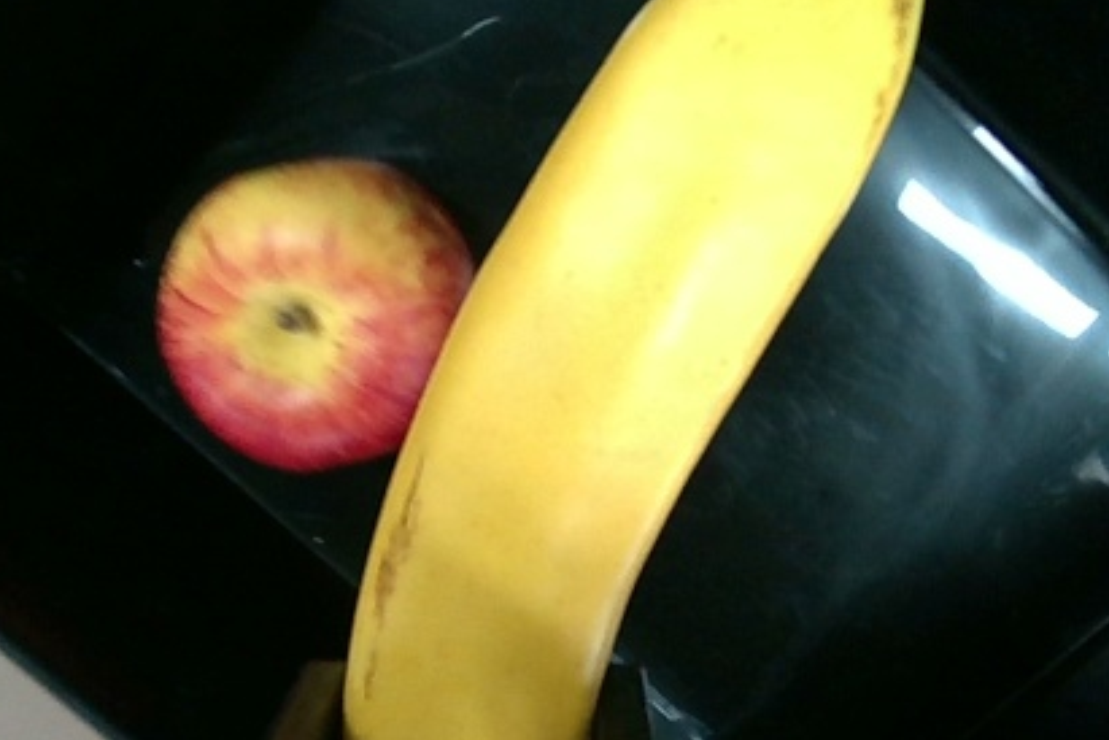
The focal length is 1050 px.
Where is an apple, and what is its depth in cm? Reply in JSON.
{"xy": [319, 274], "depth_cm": 22.7}
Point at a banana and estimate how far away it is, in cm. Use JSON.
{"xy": [692, 193], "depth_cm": 12.5}
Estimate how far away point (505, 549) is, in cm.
13.3
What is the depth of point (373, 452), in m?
0.245
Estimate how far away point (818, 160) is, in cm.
12.5
